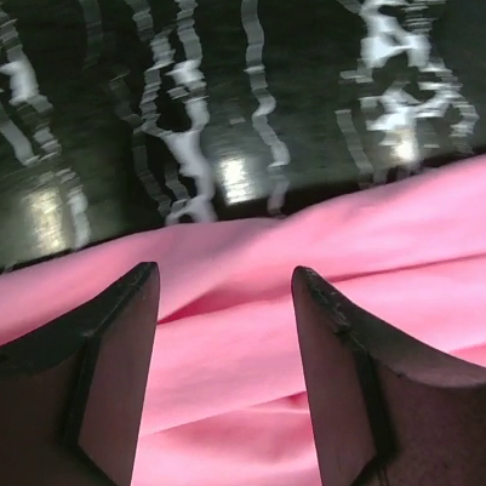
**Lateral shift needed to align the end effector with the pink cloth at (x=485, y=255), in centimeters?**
Right by 12.5 centimeters.

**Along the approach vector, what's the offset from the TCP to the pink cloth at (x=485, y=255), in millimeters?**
53 millimeters.

